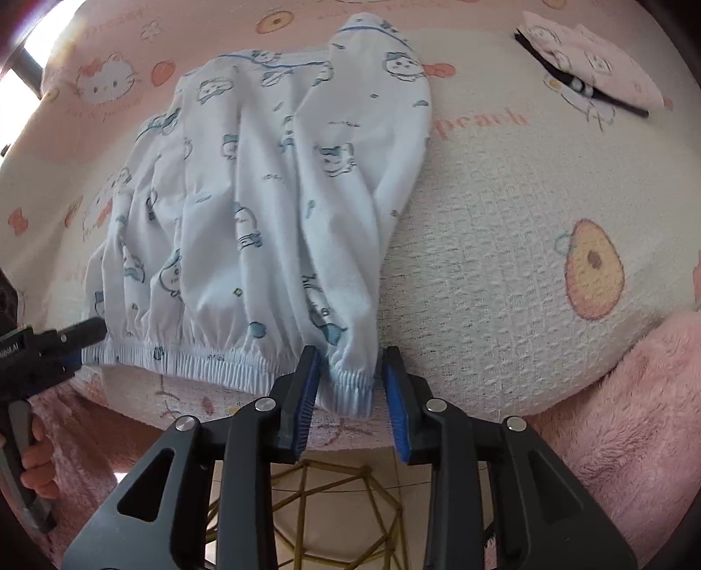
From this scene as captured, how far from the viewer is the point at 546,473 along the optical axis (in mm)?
47

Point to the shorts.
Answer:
(263, 197)

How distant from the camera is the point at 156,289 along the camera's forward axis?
12.4 centimetres
